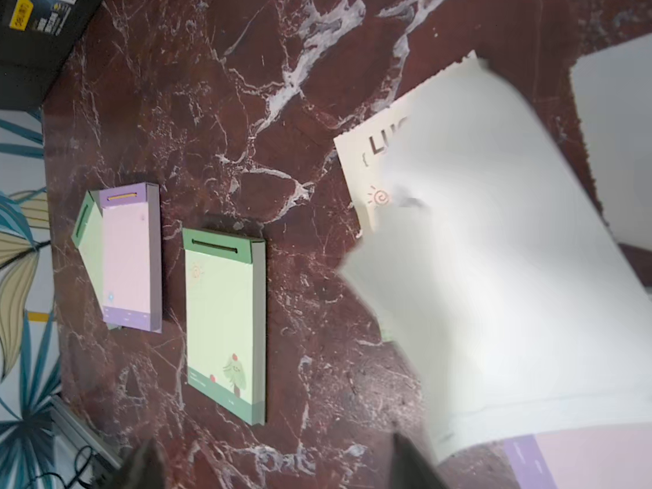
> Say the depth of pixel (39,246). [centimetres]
Pixel (39,246) sits 65.1 centimetres from the camera.
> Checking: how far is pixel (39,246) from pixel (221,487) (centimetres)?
Measured point to point, pixel (39,246) and pixel (221,487) are 54.9 centimetres apart.
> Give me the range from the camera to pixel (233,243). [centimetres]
Pixel (233,243) is at a depth of 30.2 centimetres.
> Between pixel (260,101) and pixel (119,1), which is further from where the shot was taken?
Ranking pixel (119,1) and pixel (260,101) by depth, the farther comes out as pixel (119,1).
